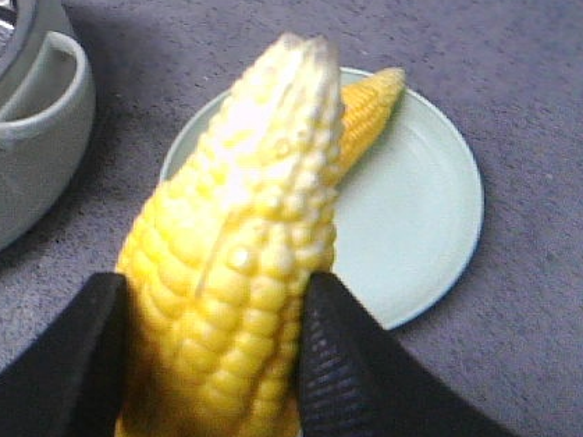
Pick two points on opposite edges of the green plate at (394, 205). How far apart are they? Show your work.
Physical size ~ 8.9 cm
Endpoints: (348, 173), (469, 257)
Size in the image = sqrt((469 - 348)**2 + (257 - 173)**2) = 147 px
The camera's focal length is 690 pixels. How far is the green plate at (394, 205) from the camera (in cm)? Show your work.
Distance from the camera = focal length * physical size / size in the image = 690 * 8.9 / 147 = 41.8 cm
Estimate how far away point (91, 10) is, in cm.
58.8
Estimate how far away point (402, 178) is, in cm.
44.5
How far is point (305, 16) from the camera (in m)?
0.550
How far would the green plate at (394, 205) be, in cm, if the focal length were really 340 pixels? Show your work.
Distance from the camera = focal length * physical size / size in the image = 340 * 8.9 / 147 = 20.6 cm
